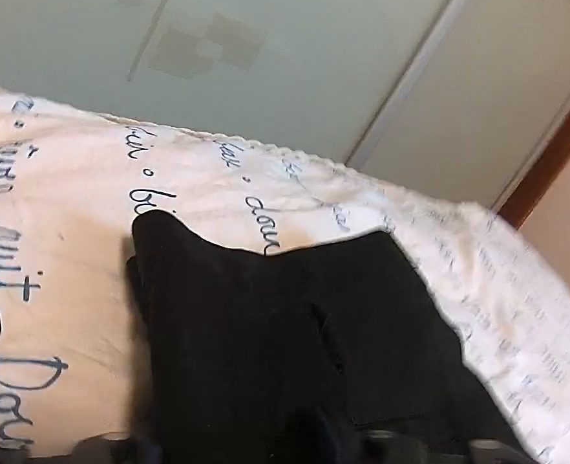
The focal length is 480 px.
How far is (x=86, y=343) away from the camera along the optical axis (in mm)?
143

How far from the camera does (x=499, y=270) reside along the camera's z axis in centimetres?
44.7

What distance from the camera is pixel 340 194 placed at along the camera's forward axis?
0.344m

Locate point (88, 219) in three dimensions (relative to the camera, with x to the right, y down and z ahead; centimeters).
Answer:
(-7.9, -0.7, 18.5)

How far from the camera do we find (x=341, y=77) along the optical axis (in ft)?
2.695

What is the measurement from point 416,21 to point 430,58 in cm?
9.5

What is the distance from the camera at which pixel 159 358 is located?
0.130 meters

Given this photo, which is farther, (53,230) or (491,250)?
(491,250)

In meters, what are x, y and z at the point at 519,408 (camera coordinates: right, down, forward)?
(0.154, 0.108, 0.271)

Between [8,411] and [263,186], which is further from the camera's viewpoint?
[263,186]

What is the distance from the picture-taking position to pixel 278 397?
0.132 m

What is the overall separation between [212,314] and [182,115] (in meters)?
0.626

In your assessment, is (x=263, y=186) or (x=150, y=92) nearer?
(x=263, y=186)

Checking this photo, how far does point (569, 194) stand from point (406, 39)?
0.939 meters

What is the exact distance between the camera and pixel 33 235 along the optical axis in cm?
16.4

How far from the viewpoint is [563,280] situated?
137.9 cm

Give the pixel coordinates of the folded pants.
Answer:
[287, 321]

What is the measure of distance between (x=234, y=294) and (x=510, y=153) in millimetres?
1401
